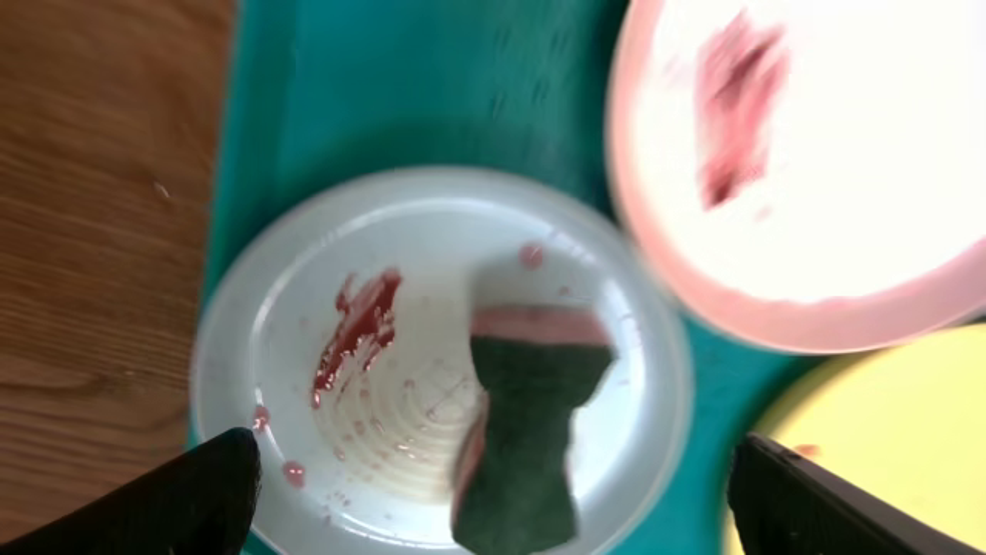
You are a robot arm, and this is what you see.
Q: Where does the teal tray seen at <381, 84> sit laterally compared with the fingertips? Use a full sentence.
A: Measured left/right from the fingertips, the teal tray seen at <381, 84> sits 3.8 cm to the left.
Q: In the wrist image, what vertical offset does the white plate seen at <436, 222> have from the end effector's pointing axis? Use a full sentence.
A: Seen from the wrist camera, the white plate seen at <436, 222> sits off the gripper axis vertically, at 0.9 cm up.
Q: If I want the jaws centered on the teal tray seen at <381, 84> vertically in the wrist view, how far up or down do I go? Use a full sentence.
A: Aligning the fingers with the teal tray seen at <381, 84>, as seen in the wrist camera, takes a vertical move of 5.7 cm up.
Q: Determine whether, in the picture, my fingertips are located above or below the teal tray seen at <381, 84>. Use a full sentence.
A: In the picture, the fingertips are below the teal tray seen at <381, 84>.
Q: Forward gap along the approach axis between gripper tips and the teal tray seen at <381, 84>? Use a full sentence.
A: The approach depth from the fingertips to the teal tray seen at <381, 84> is about 11.4 cm.
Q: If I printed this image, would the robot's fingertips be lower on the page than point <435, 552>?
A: No.
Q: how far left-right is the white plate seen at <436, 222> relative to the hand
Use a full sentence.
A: The lateral offset of the white plate seen at <436, 222> from the gripper fingertips is 2.1 cm to the left.
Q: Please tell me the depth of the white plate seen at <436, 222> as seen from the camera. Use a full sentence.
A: Looking through the camera, the white plate seen at <436, 222> is about 18.5 cm away.
